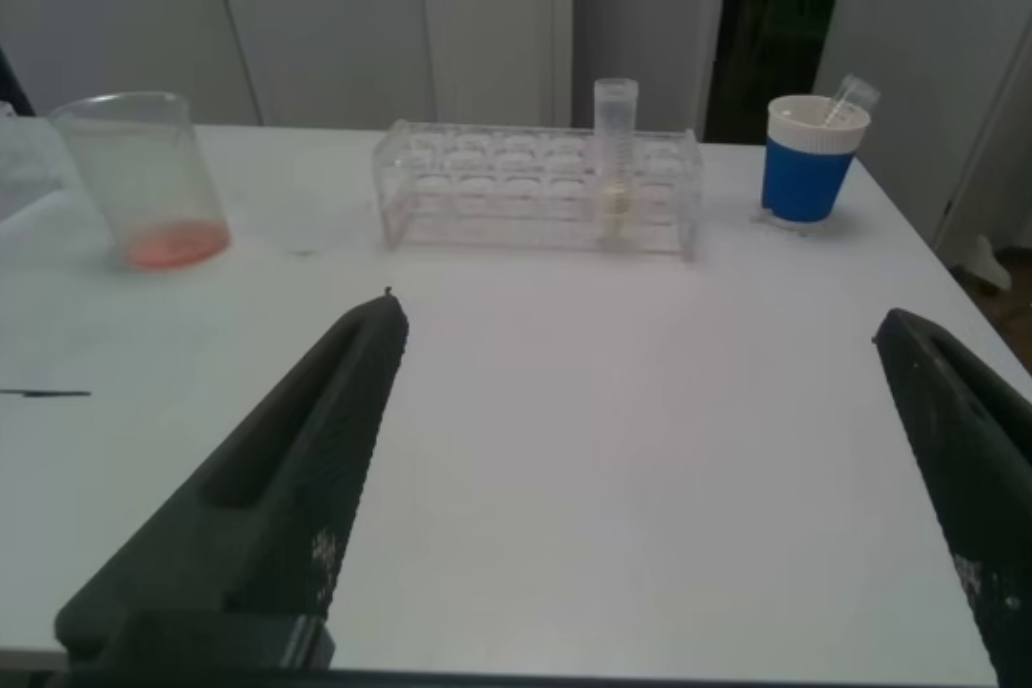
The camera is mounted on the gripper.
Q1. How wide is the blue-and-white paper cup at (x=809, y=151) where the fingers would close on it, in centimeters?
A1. roughly 6.3cm

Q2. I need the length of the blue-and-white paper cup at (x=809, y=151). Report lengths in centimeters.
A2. roughly 10.3cm

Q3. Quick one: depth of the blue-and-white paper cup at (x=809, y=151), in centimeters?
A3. roughly 47.4cm

